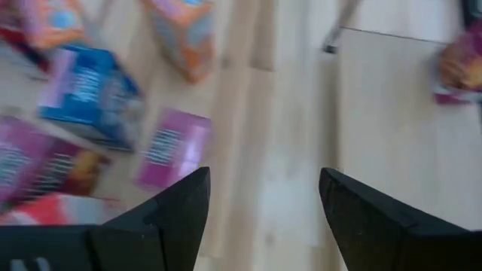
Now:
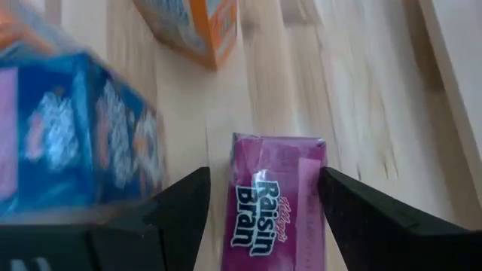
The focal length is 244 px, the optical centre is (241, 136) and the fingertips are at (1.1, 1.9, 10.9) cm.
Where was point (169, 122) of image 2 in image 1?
[154, 107]
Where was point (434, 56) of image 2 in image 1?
[336, 116]
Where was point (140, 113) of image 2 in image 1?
[133, 93]
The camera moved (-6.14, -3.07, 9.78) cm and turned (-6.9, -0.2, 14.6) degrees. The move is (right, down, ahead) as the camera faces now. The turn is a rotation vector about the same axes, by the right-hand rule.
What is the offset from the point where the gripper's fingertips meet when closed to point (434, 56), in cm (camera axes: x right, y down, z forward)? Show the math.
Match in image 1: (336, 116)
Lens distortion: small
With the camera's turn undone = (336, 116) rotated by (6.9, 0.2, -14.6) degrees = (327, 62)
Parallax in x = 327 - 434 = -107 px
Pixels from centre = 327 - 241 = 86 px
Depth = (focal length * move right - pixels from centre * move ahead) / parallax = (244 * (-6.14) - 86 * 9.78) / (-107) = (-1498.16 - 841.08) / (-107) = -2339.24 / (-107) = 21.9 cm
Right of the camera: about 17.6 cm
Down from the camera: about -7.3 cm
Offset = (right, down, depth) - fingertips = (17.6, -7.3, 21.9) - (1.1, 1.9, 10.9) = (16.5, -9.2, 11.0) cm
Between the fingers? no
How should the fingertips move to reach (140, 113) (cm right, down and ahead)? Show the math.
Match in image 1: (133, 93)
Lens distortion: small
With the camera's turn undone = (133, 93) rotated by (6.9, 0.2, -14.6) degrees = (120, 92)
Parallax in y = 92 - 113 = -21 px
Pixels from centre = 92 - 136 = -44 px
Depth = (focal length * move down - pixels from centre * move ahead) / parallax = (244 * (-3.07) - (-44) * 9.78) / (-21) = (-749.08 - (-430.32)) / (-21) = -318.76 / (-21) = 15.2 cm
Right of the camera = (x - centre x) * depth / focal length = (140 - 241) * 15.2 / 244 = -6.3 cm
Down from the camera = (y - centre y) * depth / focal length = (113 - 136) * 15.2 / 244 = -1.4 cm
Offset = (right, down, depth) - fingertips = (-6.3, -1.4, 15.2) - (1.1, 1.9, 10.9) = (-7.4, -3.3, 4.3) cm
Between the fingers? no
